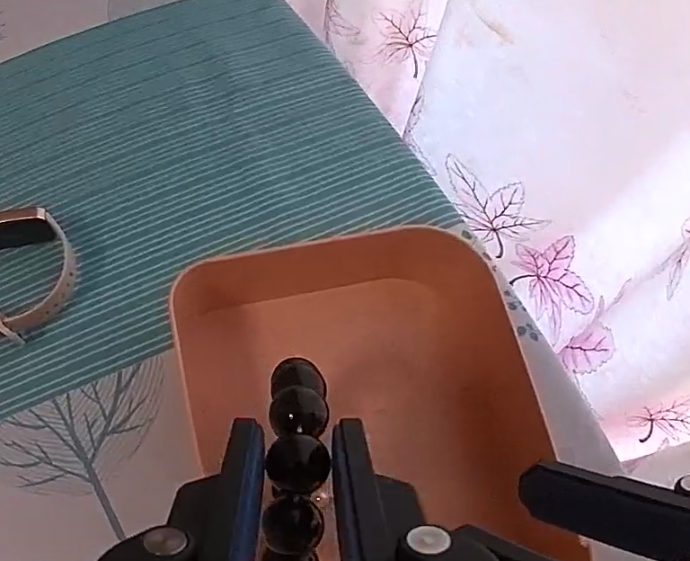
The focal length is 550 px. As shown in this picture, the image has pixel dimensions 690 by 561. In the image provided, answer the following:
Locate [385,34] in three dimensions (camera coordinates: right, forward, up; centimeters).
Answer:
(4.4, 50.7, 24.2)

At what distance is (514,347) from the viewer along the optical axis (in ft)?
0.69

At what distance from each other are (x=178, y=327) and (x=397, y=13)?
1.345 ft

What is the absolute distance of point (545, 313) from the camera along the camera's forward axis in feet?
1.62

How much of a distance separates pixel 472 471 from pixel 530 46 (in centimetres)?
24.1

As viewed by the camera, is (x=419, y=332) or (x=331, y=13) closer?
(x=419, y=332)

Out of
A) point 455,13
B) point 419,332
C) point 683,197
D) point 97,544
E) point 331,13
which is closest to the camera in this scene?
point 97,544

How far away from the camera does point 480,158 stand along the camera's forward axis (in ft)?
1.32

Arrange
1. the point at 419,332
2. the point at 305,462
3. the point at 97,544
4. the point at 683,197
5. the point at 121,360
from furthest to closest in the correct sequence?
the point at 683,197, the point at 419,332, the point at 121,360, the point at 97,544, the point at 305,462

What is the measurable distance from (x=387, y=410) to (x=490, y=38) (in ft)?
0.77

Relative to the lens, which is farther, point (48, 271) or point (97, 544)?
point (48, 271)

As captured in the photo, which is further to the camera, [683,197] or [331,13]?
[331,13]

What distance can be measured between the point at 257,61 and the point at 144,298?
16.5cm

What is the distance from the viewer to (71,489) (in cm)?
20.0

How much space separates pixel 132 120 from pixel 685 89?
313 millimetres

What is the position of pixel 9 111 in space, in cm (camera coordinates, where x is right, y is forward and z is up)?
(-19.9, 27.5, 10.3)

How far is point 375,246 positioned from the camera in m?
0.23

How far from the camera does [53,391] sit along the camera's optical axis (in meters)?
0.22

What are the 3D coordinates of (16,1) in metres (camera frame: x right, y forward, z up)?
(-0.240, 0.319, 0.211)

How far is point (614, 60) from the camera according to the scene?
27.2cm

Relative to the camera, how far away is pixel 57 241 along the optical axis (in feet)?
0.81

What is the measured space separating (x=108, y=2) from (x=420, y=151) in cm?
27.2

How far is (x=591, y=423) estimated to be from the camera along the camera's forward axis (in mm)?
249
